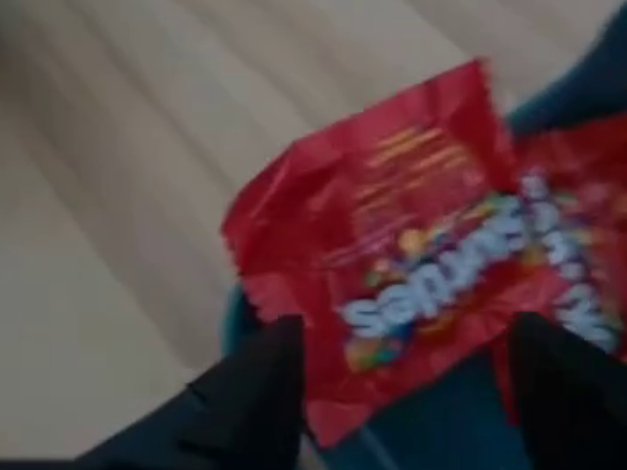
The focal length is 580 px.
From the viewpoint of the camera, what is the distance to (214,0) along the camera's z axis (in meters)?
0.224

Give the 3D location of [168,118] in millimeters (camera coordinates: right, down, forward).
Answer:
(-53, -43, 216)

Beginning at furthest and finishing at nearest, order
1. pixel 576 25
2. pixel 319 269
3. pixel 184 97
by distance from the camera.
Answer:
pixel 184 97
pixel 576 25
pixel 319 269

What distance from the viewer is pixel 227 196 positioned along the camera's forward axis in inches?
8.07

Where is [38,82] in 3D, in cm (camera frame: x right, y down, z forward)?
(-10.7, -6.0, 23.1)

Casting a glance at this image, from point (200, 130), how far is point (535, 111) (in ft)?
0.383

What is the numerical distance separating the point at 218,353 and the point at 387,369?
0.072 m

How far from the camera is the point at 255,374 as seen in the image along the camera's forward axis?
78mm

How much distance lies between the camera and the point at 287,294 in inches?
5.44

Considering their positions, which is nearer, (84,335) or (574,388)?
(574,388)

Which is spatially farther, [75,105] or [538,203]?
[75,105]

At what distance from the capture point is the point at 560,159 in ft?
0.506

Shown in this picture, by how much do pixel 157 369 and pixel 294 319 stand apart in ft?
0.360

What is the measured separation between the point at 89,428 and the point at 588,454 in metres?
0.170

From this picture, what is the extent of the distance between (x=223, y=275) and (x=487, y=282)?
0.304ft

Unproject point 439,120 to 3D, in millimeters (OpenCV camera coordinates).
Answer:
(31, -28, 142)

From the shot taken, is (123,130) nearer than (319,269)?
No

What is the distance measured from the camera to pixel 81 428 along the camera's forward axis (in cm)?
19.7

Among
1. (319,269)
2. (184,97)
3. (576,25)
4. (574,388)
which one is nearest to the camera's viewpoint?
(574,388)

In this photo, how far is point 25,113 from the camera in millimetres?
229

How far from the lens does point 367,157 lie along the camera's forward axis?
141 mm

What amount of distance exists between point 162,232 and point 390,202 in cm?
9.8

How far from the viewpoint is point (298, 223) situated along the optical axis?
0.457 ft
